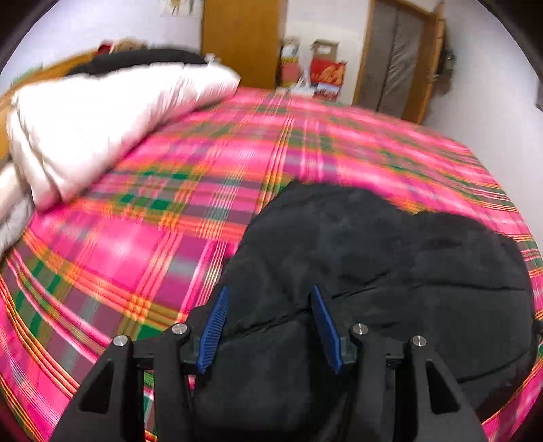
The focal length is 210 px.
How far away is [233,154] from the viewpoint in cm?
38.8

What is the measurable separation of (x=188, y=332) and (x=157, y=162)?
0.385 meters

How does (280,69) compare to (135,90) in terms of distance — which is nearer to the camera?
(135,90)

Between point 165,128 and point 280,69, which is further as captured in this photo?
point 280,69

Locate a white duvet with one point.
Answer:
[102, 119]

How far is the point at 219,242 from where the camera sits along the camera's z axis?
0.797ft

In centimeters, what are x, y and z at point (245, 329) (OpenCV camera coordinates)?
(-1.3, 5.6, 11.3)

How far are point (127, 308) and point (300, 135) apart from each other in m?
0.509

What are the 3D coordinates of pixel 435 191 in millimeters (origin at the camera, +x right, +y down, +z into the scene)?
(414, -104, 383)

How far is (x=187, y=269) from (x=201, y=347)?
0.518ft

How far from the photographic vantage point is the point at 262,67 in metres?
1.510

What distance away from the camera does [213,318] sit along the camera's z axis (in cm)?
9.0

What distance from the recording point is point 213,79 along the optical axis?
589 millimetres

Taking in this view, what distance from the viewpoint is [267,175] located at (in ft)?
1.123

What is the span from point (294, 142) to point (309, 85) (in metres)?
2.012

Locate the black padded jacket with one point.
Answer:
[390,272]

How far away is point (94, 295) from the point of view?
172 millimetres

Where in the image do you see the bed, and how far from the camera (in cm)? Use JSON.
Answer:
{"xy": [119, 245], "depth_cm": 22.2}

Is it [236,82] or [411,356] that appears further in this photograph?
[236,82]

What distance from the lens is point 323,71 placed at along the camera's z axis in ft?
5.608
